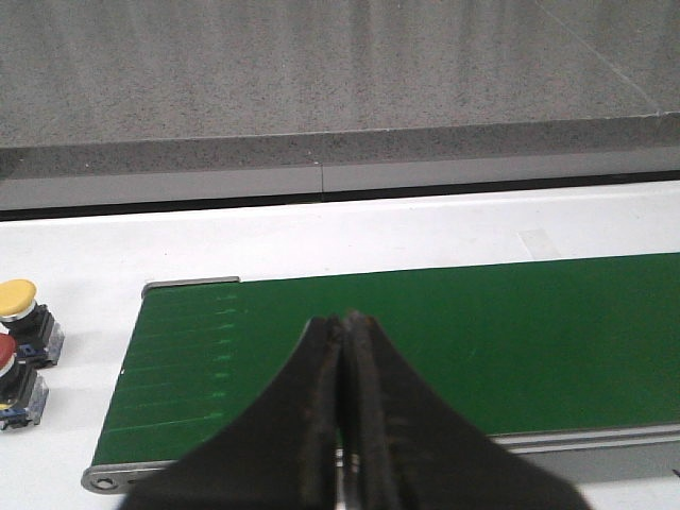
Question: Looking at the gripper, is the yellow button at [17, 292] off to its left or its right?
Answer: left

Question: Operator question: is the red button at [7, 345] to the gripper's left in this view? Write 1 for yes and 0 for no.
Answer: 1

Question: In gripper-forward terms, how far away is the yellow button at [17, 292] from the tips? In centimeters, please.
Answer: About 28.3 cm.

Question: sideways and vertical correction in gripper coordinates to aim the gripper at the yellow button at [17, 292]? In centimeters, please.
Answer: Left 25.2 cm, down 11.9 cm.

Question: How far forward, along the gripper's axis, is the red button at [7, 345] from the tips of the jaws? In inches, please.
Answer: Approximately 9.2 in.

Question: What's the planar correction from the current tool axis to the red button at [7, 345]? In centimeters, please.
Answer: Left 23.6 cm, down 13.7 cm.

